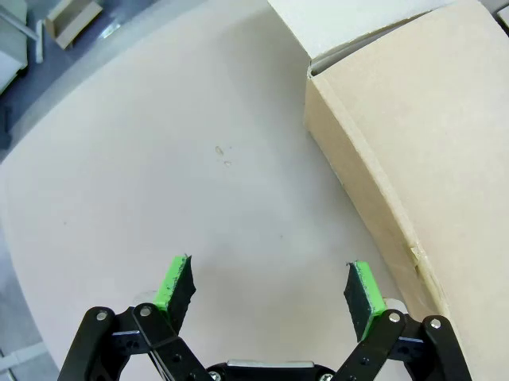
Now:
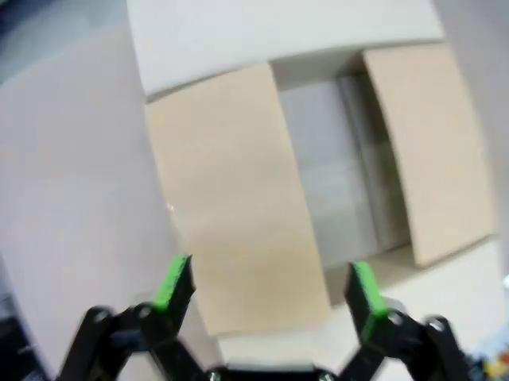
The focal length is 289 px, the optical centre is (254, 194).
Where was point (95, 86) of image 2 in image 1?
[169, 107]
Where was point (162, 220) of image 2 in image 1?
[333, 279]
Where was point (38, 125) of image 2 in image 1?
[87, 181]
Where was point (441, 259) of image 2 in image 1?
out of view
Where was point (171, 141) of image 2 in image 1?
[397, 126]
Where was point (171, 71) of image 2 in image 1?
[354, 17]
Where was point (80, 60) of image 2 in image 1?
[136, 80]
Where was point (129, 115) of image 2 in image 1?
[239, 136]
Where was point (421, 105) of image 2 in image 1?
out of view
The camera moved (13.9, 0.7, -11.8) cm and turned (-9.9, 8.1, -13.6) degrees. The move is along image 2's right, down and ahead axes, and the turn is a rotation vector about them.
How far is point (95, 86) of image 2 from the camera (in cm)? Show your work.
Match in image 1: (169, 107)
Lens distortion: too large to triangulate
Depth by eye: about 35.1 cm
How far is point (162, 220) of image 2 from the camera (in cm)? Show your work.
Match in image 1: (333, 279)
Lens distortion: too large to triangulate
Depth by eye: about 36.4 cm
